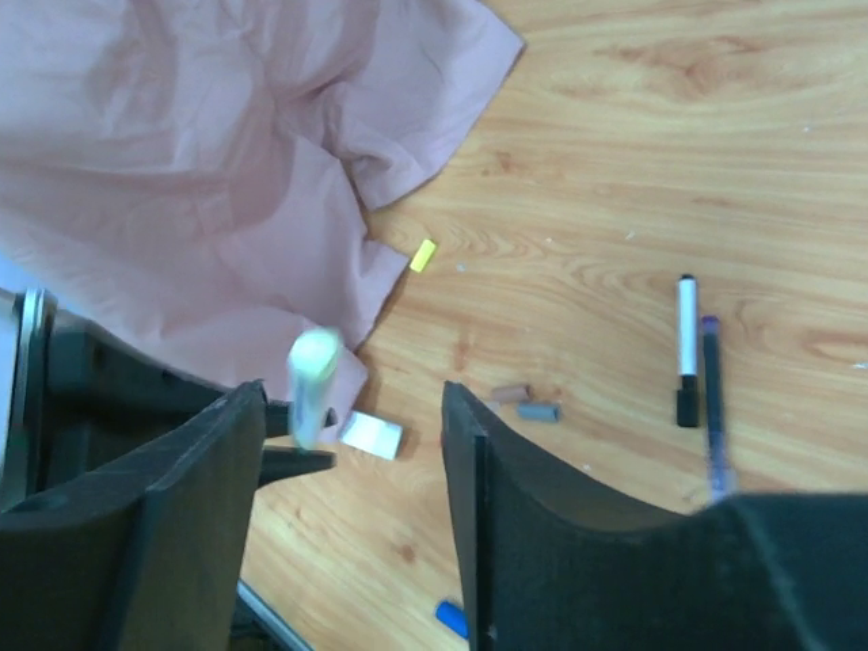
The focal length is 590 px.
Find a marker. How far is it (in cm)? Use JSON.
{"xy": [686, 288], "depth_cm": 39.3}
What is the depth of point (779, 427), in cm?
34.4
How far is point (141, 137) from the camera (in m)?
0.44
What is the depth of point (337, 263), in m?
0.59
